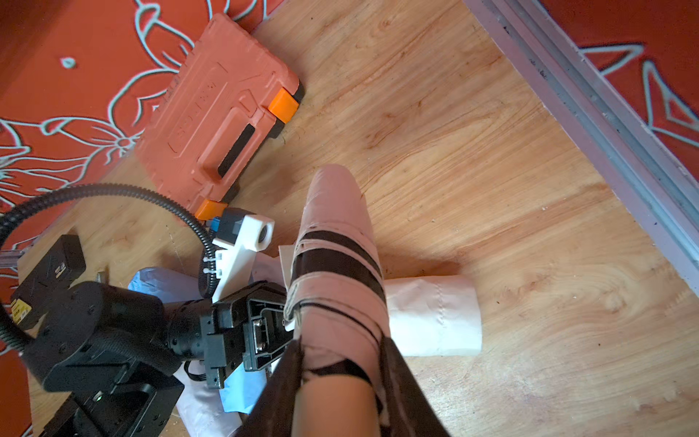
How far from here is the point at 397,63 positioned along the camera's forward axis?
324mm

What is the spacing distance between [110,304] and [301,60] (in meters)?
0.363

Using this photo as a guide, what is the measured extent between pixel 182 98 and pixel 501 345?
0.528 metres

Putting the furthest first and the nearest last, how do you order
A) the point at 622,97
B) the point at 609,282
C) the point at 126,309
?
the point at 622,97, the point at 609,282, the point at 126,309

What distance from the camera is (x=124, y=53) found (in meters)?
0.401

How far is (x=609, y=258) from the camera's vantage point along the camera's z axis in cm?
23.0

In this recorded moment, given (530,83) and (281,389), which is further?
(530,83)

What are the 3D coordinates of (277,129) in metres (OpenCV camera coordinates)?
(-0.096, -0.116, 0.366)

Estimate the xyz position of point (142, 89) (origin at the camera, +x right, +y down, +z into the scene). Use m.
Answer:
(-0.370, -0.215, 0.454)

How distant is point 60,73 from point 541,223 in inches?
27.59

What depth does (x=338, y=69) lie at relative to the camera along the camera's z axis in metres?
0.354

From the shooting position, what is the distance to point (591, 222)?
0.238 m

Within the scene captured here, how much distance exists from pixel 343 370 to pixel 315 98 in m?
0.355

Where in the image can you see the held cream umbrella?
(336, 241)

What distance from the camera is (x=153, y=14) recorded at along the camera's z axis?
0.377m

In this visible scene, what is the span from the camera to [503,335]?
0.253m

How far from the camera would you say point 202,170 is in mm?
356

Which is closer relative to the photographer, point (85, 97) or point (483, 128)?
point (483, 128)
